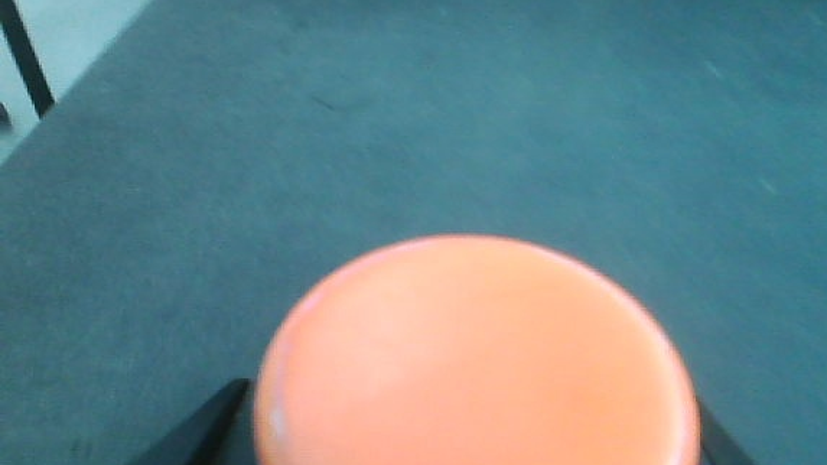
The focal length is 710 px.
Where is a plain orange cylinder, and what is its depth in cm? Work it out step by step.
Pixel: (477, 418)
Opposite edges: (254, 416), (696, 416)
Size in the image = 696 - 254 = 442 px
Real size ~ 5.0 cm
Distance = focal length * real size / size in the image = 710 * 5.0 / 442 = 8.0 cm
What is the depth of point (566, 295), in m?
0.094
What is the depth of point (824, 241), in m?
0.381
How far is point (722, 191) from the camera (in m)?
0.405
